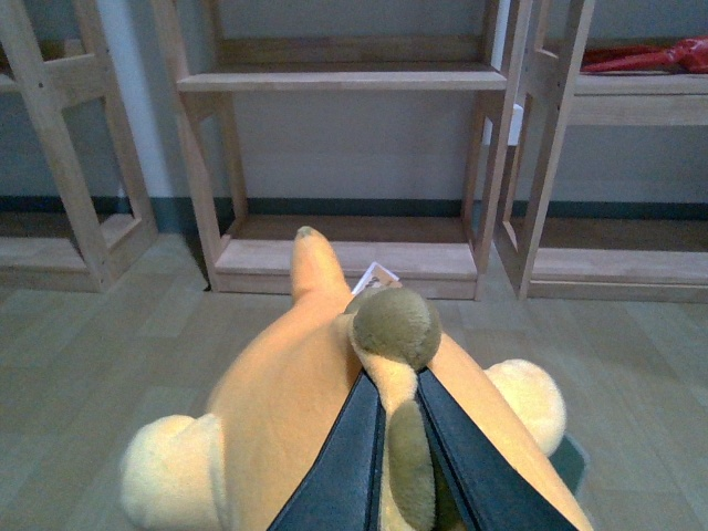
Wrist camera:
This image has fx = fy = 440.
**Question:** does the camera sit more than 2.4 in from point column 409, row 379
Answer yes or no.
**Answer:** Yes

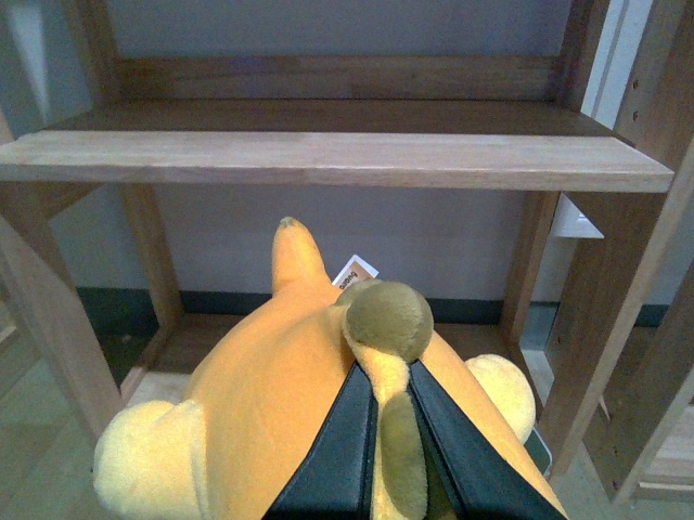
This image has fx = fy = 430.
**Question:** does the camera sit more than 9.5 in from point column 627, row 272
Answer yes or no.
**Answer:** Yes

